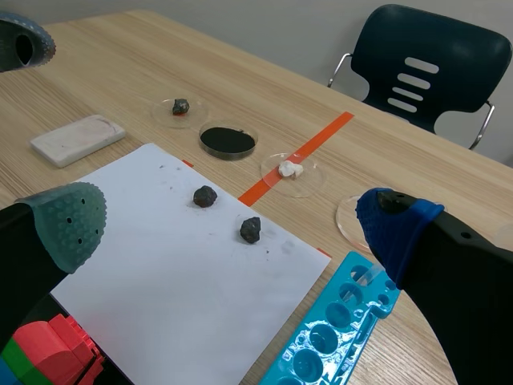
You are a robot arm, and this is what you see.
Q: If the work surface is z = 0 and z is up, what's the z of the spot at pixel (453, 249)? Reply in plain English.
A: Its height is 9.3 in.
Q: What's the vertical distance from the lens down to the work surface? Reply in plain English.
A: The camera is at 11.5 in.
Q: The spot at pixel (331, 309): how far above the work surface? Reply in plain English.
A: It's 2.8 in up.
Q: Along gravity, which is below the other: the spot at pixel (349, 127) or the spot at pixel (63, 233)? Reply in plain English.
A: It's the spot at pixel (349, 127).
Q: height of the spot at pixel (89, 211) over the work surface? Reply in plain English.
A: It's 8.4 in up.
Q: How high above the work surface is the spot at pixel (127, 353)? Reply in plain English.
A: It's 0.0 in up.
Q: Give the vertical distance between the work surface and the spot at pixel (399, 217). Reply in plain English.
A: Its height is 9.0 in.
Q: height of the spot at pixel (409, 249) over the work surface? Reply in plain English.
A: It's 8.8 in up.
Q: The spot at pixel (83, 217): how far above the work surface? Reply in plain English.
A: Its height is 8.4 in.
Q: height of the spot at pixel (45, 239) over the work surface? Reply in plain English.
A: Its height is 8.6 in.
